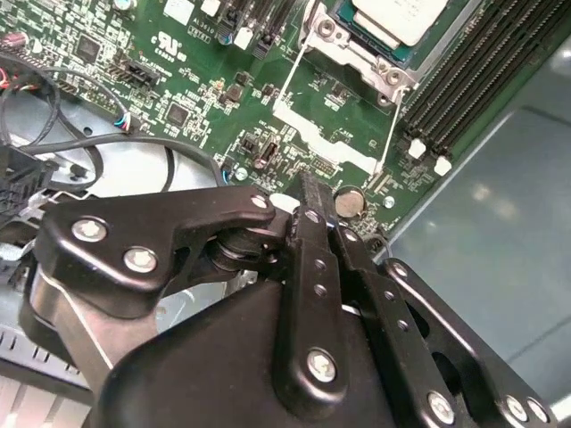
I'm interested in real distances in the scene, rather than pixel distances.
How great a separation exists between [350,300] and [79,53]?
8.03 inches

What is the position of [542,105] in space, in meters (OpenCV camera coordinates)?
(0.139, -0.057, 0.188)

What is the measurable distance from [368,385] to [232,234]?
0.186 feet

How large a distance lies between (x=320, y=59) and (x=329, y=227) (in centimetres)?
11.6

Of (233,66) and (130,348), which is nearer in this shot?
(130,348)

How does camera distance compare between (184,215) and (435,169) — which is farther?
(435,169)

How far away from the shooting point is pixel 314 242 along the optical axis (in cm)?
10.8

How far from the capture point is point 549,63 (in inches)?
7.80

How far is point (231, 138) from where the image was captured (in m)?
0.224

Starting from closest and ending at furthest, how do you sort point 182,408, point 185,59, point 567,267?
point 182,408
point 567,267
point 185,59

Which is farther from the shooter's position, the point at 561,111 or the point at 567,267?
the point at 561,111

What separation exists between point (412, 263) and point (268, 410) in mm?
184

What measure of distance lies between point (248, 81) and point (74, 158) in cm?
13.9

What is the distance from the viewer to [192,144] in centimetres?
22.6

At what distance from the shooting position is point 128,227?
7.5 cm

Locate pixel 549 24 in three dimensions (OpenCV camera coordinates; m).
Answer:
(0.143, -0.102, 0.189)

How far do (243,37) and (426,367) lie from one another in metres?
0.169

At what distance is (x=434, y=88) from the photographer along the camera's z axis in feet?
0.673

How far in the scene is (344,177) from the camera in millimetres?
236

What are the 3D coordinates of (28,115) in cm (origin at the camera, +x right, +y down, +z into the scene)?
(-16.9, -6.4, 23.1)

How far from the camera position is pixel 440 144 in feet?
0.707

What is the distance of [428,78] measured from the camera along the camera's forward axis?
0.203 metres

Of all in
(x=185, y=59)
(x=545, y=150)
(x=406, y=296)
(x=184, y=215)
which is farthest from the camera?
(x=185, y=59)
